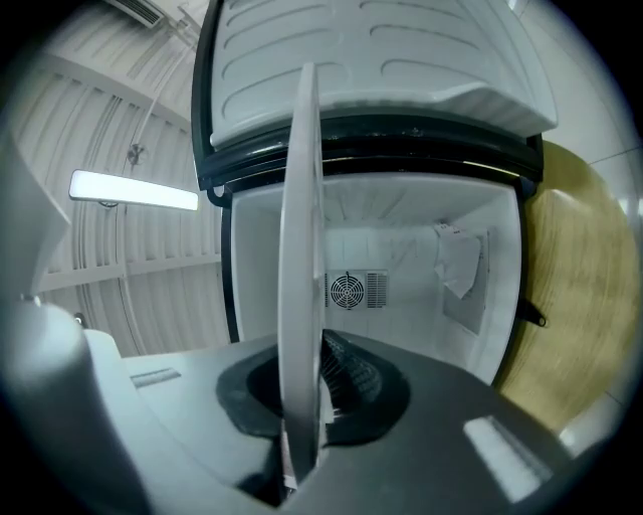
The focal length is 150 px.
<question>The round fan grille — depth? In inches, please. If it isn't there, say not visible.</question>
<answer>10.0 in</answer>
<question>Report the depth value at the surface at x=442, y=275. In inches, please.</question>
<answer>8.8 in</answer>
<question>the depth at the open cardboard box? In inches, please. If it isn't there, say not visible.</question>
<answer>not visible</answer>
